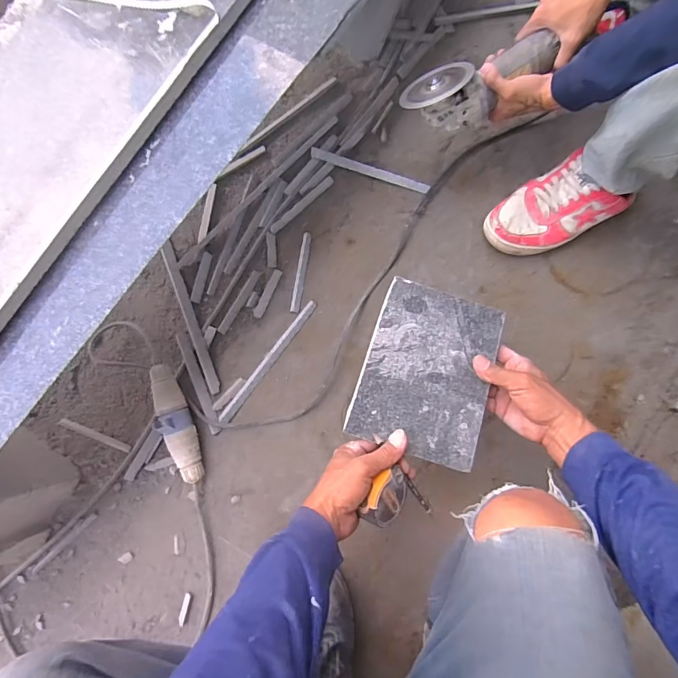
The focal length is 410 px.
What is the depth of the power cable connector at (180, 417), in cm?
68.7
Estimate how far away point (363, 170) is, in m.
0.73
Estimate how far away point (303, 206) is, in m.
0.75
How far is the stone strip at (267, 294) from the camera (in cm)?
73.2
